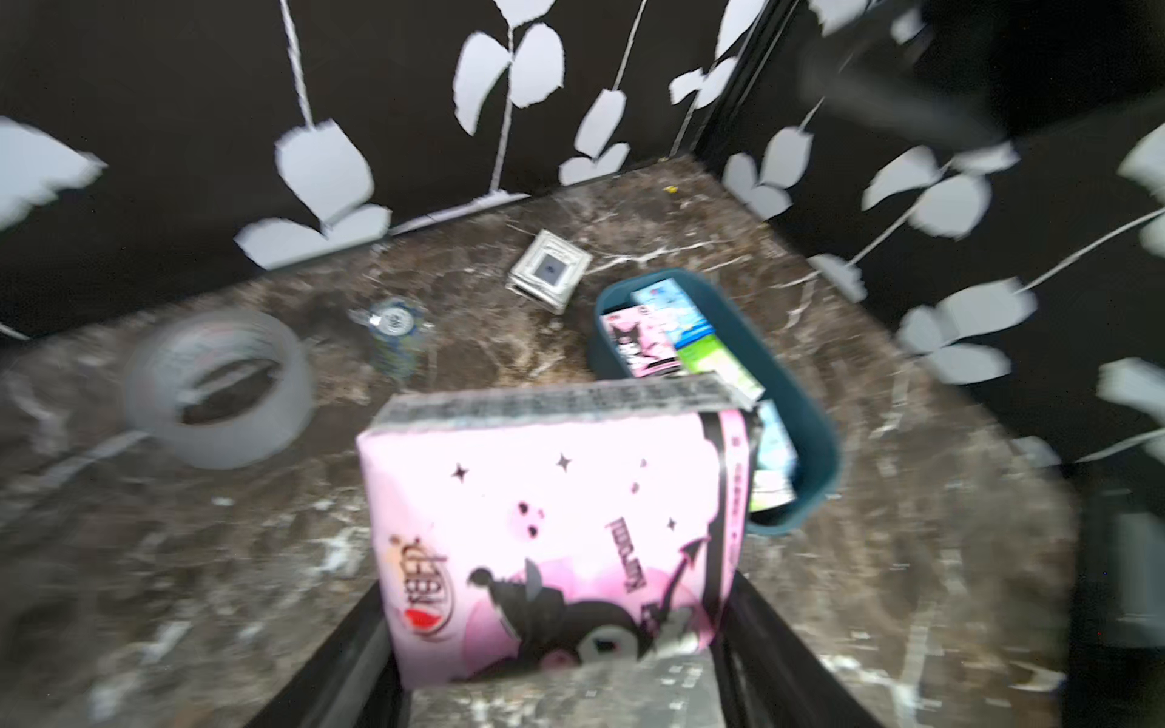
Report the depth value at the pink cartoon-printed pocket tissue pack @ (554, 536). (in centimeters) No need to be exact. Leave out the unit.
7

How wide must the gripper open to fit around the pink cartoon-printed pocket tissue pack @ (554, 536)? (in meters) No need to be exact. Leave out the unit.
0.06

